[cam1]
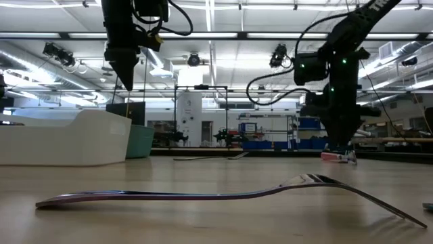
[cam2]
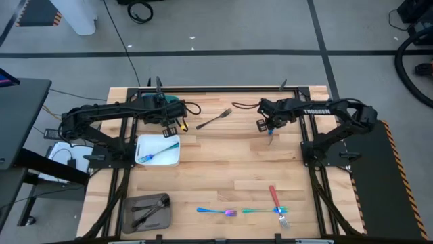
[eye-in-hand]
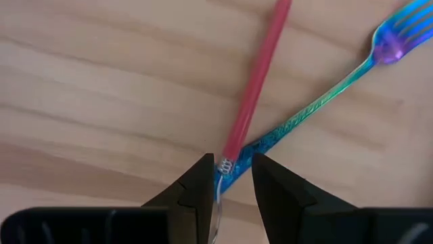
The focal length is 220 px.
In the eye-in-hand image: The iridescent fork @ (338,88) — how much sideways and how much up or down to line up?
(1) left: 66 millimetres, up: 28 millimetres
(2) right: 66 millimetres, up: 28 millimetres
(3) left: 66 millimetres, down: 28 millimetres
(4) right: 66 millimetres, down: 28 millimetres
(2)

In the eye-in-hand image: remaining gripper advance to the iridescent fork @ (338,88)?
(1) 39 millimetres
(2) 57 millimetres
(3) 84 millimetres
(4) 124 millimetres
(1)

